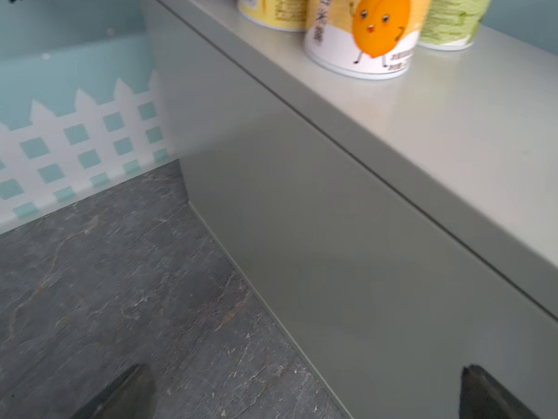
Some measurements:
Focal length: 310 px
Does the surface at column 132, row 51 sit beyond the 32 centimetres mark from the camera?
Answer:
yes
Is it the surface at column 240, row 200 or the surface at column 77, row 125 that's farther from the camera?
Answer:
the surface at column 77, row 125
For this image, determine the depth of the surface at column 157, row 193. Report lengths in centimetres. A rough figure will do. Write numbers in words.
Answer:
fifty-nine centimetres
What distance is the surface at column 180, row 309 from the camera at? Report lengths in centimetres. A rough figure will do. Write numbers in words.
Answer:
forty-six centimetres
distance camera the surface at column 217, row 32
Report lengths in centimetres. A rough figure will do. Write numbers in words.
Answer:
twenty-three centimetres
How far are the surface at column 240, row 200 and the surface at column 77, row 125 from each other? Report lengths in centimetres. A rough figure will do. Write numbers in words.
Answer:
thirty-seven centimetres
